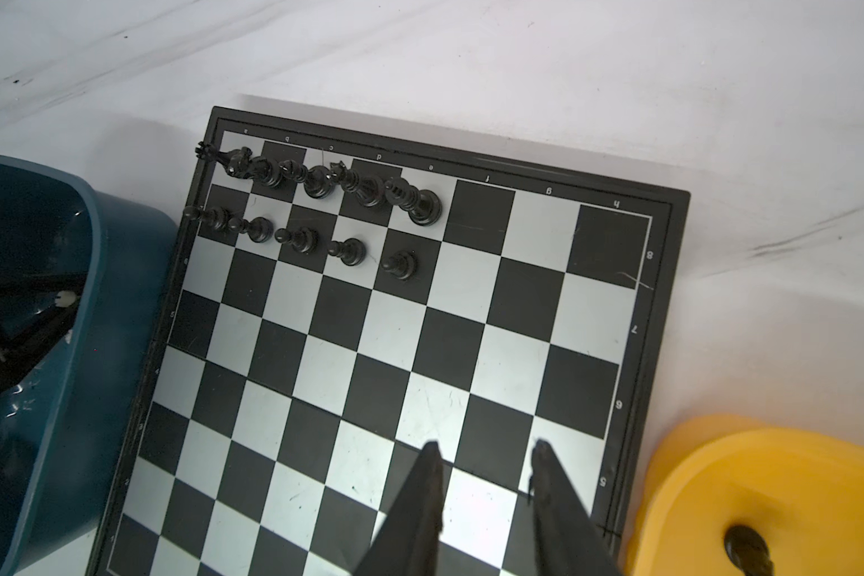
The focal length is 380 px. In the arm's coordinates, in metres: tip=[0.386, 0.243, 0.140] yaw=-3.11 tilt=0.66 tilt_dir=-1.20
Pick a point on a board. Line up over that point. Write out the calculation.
Board: pixel (315, 362)
Spot straight below the gripper: (529, 382)
Error right in the image ≈ -0.129 m
Error up in the image ≈ 0.006 m
Image right, in the arm's axes = (cos(yaw), sin(yaw)) = (cos(-3.11), sin(-3.11)) = (-1.000, -0.032)
Image up, in the arm's axes = (-sin(yaw), cos(yaw)) = (0.032, -1.000)
Move = error right × image right + error up × image up = -0.129 × (-1.000, -0.032) + 0.006 × (0.032, -1.000) = (0.129, -0.002) m
Target = tip + move = (0.386, 0.243) + (0.129, -0.002) = (0.515, 0.241) m
Length of the move = √(0.129² + (-0.002)²) = 0.129 m
Lined up before the move (within 0.02 m)? 0.129 ≥ 0.02, so no
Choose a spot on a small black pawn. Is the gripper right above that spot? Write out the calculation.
Small black pawn: pixel (349, 250)
Spot straight below the gripper: (529, 382)
Error right in the image ≈ -0.100 m
Error up in the image ≈ 0.067 m
Image right, in the arm's axes = (cos(yaw), sin(yaw)) = (cos(-3.11), sin(-3.11)) = (-1.000, -0.032)
Image up, in the arm's axes = (-sin(yaw), cos(yaw)) = (0.032, -1.000)
Move = error right × image right + error up × image up = -0.100 × (-1.000, -0.032) + 0.067 × (0.032, -1.000) = (0.102, -0.064) m
Target = tip + move = (0.386, 0.243) + (0.102, -0.064) = (0.488, 0.179) m
Length of the move = √(0.102² + (-0.064)²) = 0.120 m
Lined up (within 0.02 m)? 0.120 ≥ 0.02, so no
